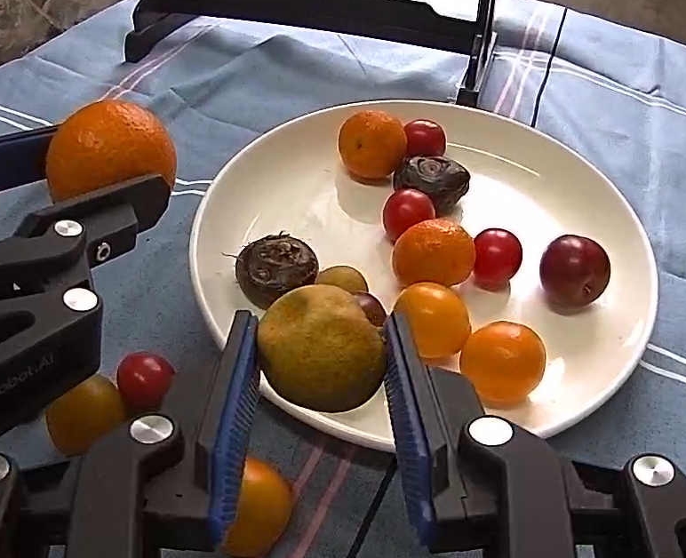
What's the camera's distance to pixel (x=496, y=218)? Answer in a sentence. The distance between the lens and pixel (x=496, y=218) is 33.3 cm.
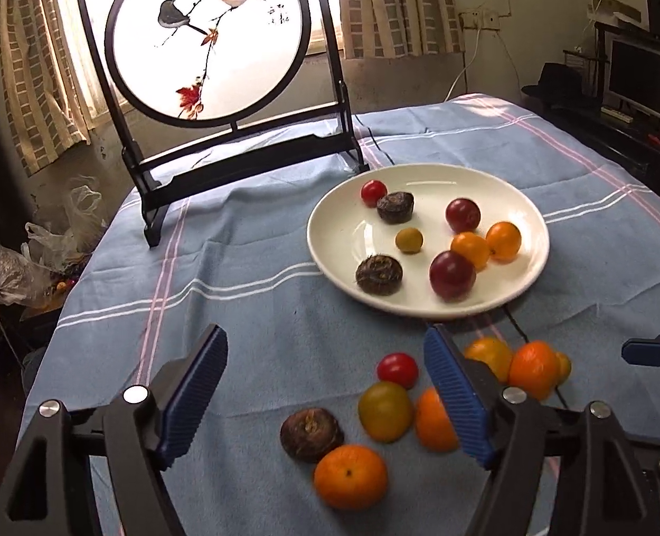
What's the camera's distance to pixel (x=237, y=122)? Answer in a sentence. The distance between the lens and pixel (x=237, y=122) is 46.1 cm.
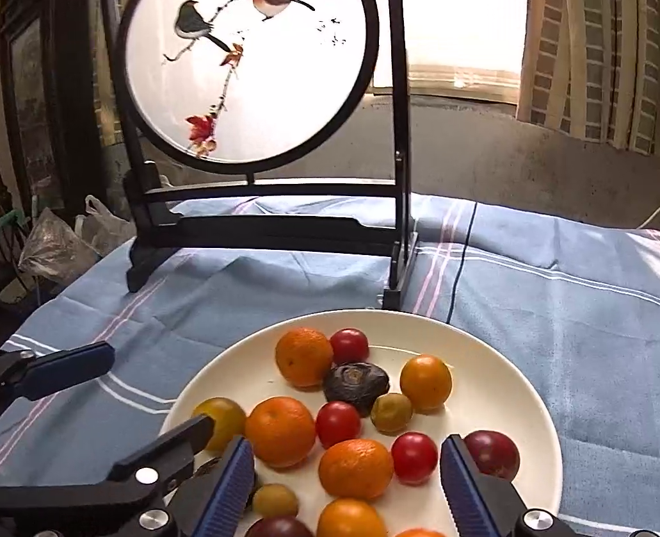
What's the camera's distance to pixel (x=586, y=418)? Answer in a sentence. The distance between the lens and pixel (x=586, y=418) is 23.9 cm.
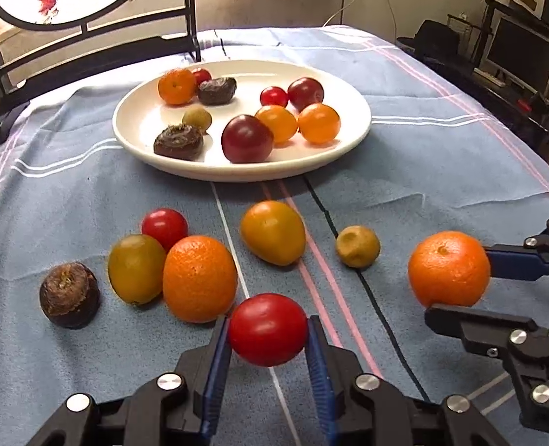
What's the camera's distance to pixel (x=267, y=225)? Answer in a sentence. The distance between the lens and pixel (x=267, y=225) is 17.2 cm.
